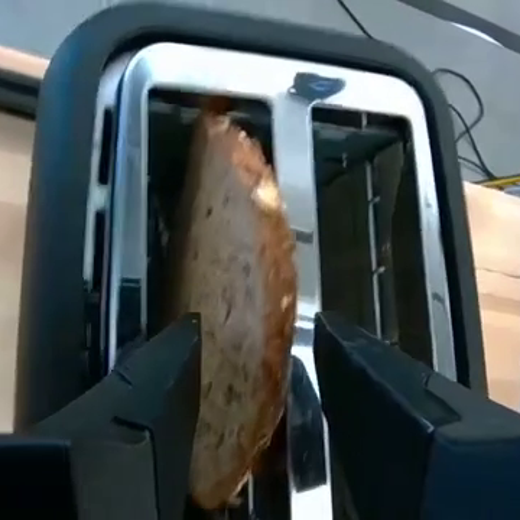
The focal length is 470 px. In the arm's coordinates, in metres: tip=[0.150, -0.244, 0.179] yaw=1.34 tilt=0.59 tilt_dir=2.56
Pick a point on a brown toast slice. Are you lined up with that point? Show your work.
Brown toast slice: at (234, 275)
Where the gripper would land: (268, 339)
Gap right in the picture: about -0.006 m
Gap up in the picture: about 0.016 m
Picture right, in the arm's axes = (cos(yaw), sin(yaw)) = (cos(1.34), sin(1.34)) = (0.229, 0.973)
Picture up, in the arm's axes = (-sin(yaw), cos(yaw)) = (-0.973, 0.229)
Move = gap right * picture right + gap up * picture up = -0.006 * (0.229, 0.973) + 0.016 * (-0.973, 0.229) = (-0.017, -0.002) m
New position = tip + move = (0.150, -0.244) + (-0.017, -0.002) = (0.133, -0.246) m
Length of the move = sqrt((-0.017)^2 + (-0.002)^2) = 0.017 m
Lined up (within 0.02 m)? 0.017 < 0.02, so yes
